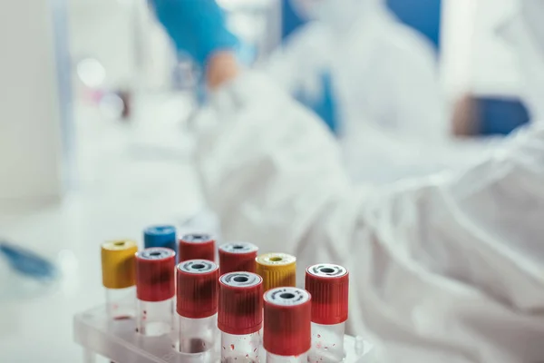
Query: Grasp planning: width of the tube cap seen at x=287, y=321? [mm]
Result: It's about 16 millimeters across.
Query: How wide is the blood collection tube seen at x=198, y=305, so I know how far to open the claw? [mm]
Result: I'd put it at 15 millimeters.
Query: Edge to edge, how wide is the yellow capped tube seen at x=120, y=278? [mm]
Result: Probably around 14 millimeters.
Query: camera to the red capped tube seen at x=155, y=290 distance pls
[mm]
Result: Estimated at 313 millimeters.
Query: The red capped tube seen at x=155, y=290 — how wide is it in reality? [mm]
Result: The red capped tube seen at x=155, y=290: about 16 millimeters.
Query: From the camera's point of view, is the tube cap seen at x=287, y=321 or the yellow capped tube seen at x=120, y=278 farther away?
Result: The yellow capped tube is the farther one.
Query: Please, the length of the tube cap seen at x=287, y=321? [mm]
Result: Somewhere around 24 millimeters.
